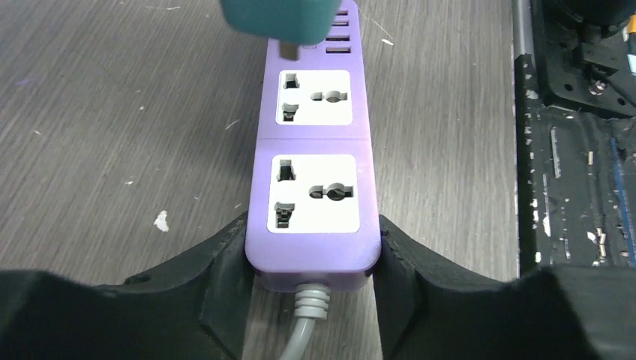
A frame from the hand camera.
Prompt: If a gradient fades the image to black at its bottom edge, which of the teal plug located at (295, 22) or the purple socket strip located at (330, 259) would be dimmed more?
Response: the purple socket strip

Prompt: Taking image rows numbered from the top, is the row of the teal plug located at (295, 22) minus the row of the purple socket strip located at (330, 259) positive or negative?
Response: negative

